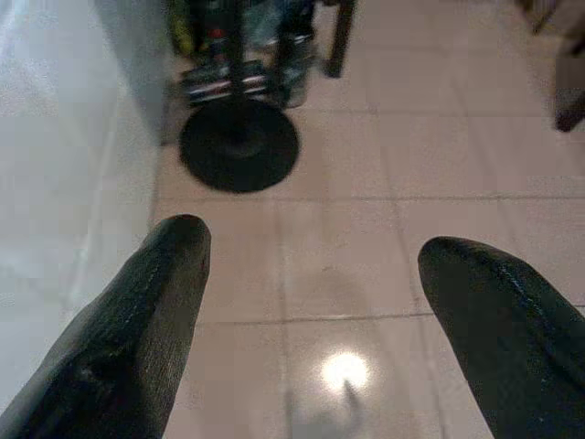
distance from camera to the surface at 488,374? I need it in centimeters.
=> 7.4 cm
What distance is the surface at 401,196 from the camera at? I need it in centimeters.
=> 88.5 cm
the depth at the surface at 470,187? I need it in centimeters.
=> 90.9 cm
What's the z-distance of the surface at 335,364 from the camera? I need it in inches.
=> 27.9 in
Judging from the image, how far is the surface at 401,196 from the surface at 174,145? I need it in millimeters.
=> 554 mm
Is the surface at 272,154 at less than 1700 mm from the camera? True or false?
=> true
